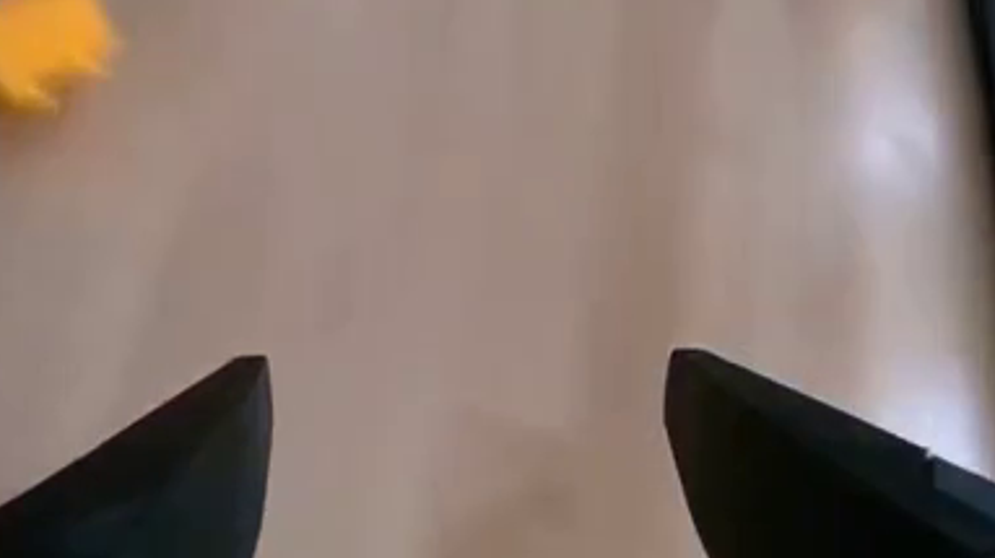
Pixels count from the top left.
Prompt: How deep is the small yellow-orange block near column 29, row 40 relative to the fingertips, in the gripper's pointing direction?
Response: Around 11 cm.

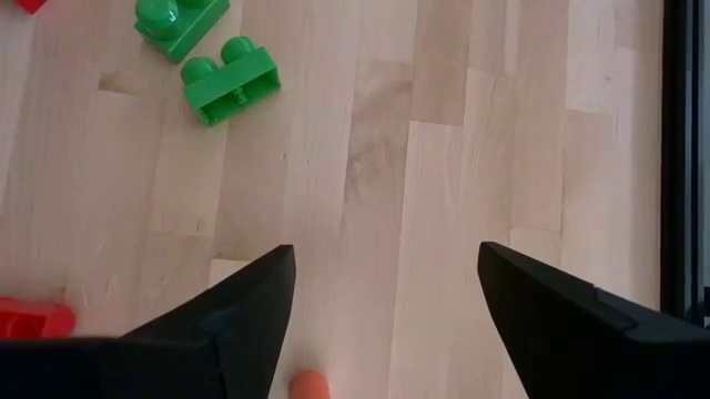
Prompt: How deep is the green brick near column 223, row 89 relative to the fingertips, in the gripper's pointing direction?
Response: Around 15 cm.

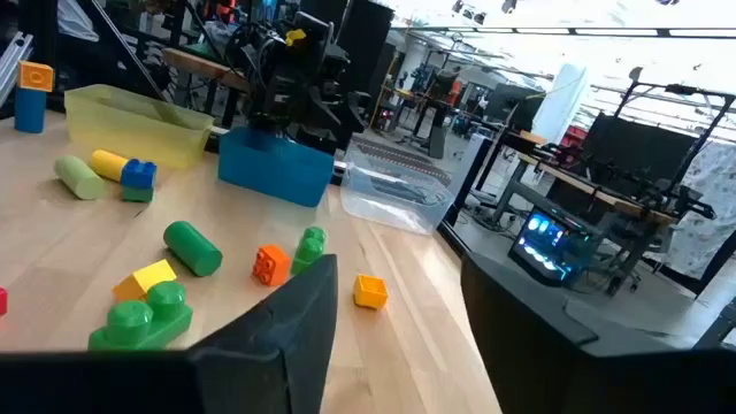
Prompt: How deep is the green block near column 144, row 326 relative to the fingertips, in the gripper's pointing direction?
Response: Around 11 cm.

